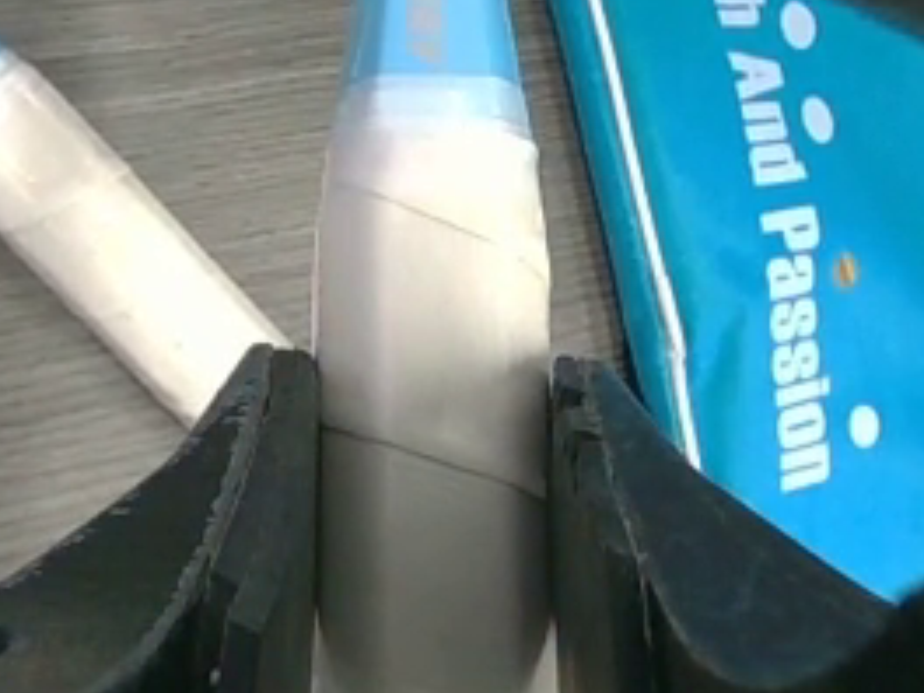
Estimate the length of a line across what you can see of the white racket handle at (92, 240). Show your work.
Actual span ≈ 2.4 cm
Edge pixels: (49, 281), (146, 190)
Apparent span = √((146 - 49)² + (281 - 190)²) = 133 px
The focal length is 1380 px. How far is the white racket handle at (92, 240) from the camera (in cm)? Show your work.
Distance = focal length × actual span / apparent span = 1380 × 2.4 / 133 = 24.9 cm
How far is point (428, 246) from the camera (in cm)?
14.0
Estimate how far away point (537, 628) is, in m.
0.138
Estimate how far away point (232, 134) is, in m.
0.289
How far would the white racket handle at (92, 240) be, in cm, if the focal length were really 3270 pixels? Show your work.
Distance = focal length × actual span / apparent span = 3270 × 2.4 / 133 = 59.0 cm
